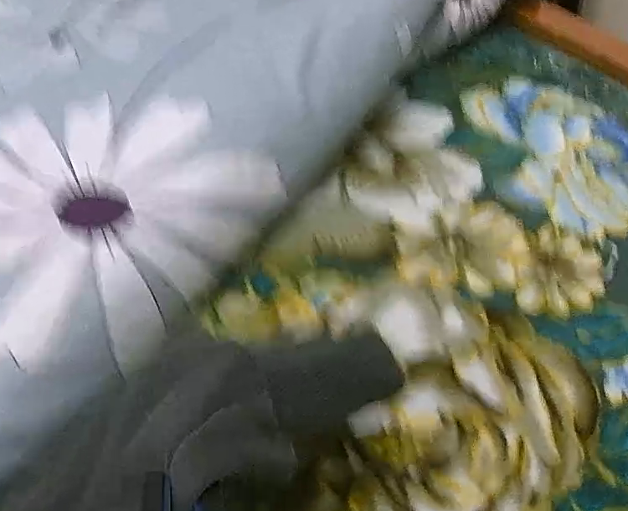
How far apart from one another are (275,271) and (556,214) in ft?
0.695

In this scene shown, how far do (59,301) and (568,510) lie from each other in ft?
0.914

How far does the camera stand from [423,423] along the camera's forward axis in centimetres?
24.3

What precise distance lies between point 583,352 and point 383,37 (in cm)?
26.0

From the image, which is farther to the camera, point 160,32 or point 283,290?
point 160,32

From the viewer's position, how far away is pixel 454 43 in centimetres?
48.1

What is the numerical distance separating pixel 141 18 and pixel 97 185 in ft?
0.760

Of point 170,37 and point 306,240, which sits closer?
point 306,240

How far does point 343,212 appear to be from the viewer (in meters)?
0.338

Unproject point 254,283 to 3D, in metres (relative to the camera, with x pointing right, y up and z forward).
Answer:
(-0.034, -0.016, 0.295)

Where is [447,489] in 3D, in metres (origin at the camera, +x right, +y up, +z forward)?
(0.069, -0.105, 0.220)

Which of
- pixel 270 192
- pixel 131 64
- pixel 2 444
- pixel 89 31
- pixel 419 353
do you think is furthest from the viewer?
pixel 89 31

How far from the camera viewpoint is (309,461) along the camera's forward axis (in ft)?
0.745

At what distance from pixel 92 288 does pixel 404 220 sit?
199 millimetres

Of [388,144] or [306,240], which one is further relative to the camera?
[388,144]

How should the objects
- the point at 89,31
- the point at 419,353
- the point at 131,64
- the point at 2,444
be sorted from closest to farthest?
the point at 2,444 → the point at 419,353 → the point at 131,64 → the point at 89,31

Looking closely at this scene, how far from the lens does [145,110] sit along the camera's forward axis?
12.18 inches

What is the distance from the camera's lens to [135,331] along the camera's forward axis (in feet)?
0.800

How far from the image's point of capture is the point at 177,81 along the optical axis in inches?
12.83

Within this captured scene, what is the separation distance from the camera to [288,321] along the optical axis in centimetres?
28.0

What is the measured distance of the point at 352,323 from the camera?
281 millimetres

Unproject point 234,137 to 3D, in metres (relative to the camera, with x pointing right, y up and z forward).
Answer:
(-0.044, 0.070, 0.296)

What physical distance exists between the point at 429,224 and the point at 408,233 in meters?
0.018
